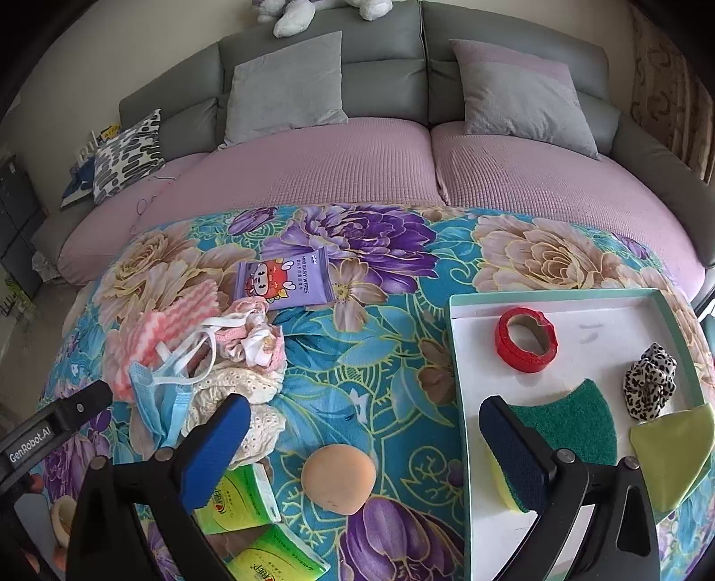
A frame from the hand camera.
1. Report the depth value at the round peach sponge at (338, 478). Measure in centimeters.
about 15.7 cm
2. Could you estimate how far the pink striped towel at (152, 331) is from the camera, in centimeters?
about 21.7 cm
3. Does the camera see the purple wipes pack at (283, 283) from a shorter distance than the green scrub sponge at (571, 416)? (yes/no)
no
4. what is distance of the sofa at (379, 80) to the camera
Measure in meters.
about 0.620 m
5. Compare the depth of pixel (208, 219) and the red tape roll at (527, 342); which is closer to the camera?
the red tape roll at (527, 342)
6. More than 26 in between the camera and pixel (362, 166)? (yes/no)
no
